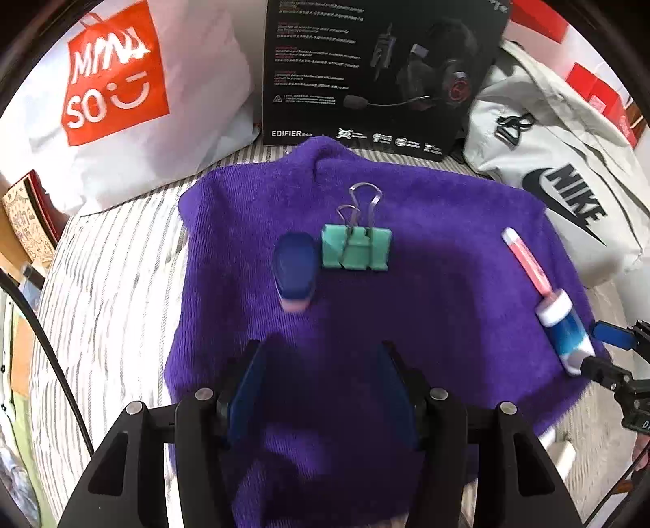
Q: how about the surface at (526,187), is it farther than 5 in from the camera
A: yes
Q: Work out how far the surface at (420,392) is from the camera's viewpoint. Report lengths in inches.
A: 2.9 in
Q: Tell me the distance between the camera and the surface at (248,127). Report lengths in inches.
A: 7.6 in
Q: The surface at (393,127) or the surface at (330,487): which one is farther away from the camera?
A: the surface at (393,127)
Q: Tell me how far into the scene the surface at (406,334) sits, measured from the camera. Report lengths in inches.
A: 5.6 in
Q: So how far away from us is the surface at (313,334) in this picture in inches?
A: 5.3 in
